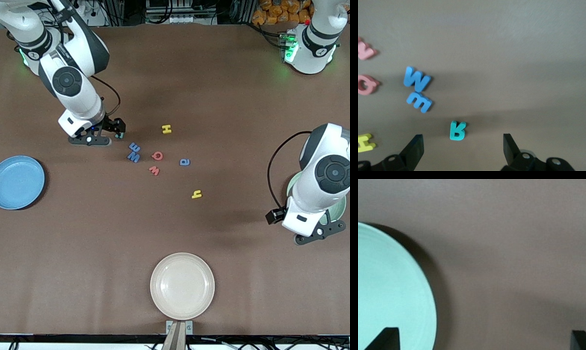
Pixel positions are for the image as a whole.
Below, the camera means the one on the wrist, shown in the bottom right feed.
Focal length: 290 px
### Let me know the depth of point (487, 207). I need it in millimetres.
Around 295 mm.

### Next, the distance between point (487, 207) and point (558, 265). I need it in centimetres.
Around 9.4 cm.

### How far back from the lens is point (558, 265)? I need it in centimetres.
Around 29.4 cm.

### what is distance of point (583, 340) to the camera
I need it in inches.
Around 5.3 in.

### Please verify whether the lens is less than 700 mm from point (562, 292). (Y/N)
Y.

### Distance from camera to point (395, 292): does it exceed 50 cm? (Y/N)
N.

